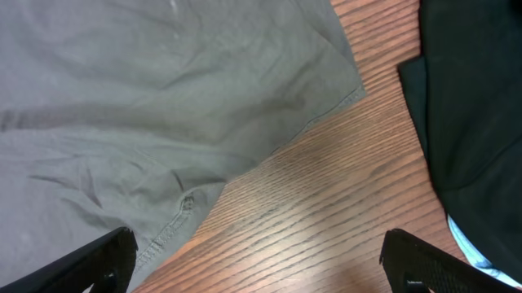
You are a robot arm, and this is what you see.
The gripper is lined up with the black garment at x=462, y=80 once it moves 165 millimetres right and 31 millimetres up.
